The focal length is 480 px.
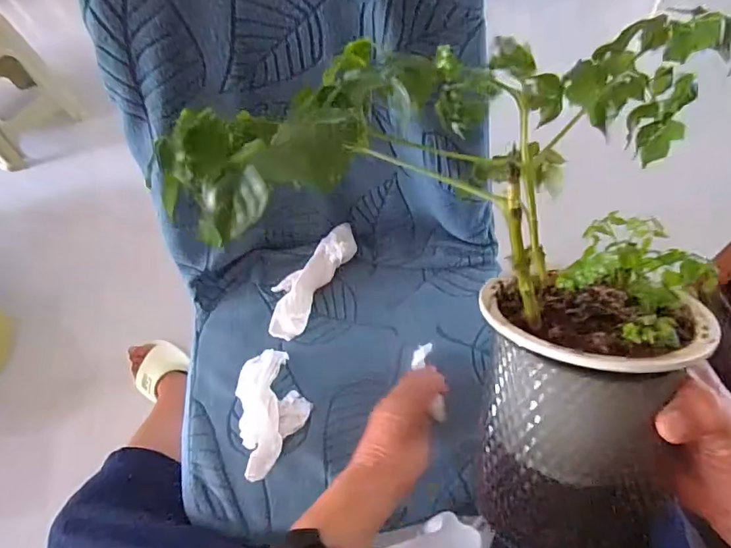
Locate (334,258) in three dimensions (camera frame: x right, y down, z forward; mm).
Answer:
(-38, -19, 605)

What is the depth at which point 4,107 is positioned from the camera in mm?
1326

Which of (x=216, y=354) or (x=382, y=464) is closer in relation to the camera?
(x=382, y=464)

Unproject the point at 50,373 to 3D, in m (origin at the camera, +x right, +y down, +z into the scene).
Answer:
(-0.975, 0.307, 1.499)

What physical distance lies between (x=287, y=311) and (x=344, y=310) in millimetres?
70

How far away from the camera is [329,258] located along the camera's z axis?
603 mm

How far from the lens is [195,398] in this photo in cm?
55.7

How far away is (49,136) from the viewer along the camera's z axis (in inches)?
57.07

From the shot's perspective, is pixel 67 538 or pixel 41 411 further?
pixel 41 411

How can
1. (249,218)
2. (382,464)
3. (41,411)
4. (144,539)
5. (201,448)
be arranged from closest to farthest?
1. (249,218)
2. (382,464)
3. (144,539)
4. (201,448)
5. (41,411)

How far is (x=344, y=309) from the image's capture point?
60.2 centimetres

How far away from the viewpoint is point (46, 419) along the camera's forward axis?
1.55m

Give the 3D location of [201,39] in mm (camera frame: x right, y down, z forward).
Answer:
(-143, -204, 423)

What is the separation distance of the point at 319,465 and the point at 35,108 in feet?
4.82

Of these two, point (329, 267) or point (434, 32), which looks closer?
point (434, 32)

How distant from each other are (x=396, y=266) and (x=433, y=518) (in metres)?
0.29

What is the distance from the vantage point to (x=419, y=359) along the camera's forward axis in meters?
0.53

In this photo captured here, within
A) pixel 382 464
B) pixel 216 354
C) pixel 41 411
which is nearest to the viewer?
pixel 382 464

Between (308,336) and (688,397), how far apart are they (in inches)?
16.64

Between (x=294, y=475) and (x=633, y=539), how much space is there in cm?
30.5

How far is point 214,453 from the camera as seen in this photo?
52.1 cm

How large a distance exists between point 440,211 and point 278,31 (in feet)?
0.89

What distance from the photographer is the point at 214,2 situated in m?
0.40
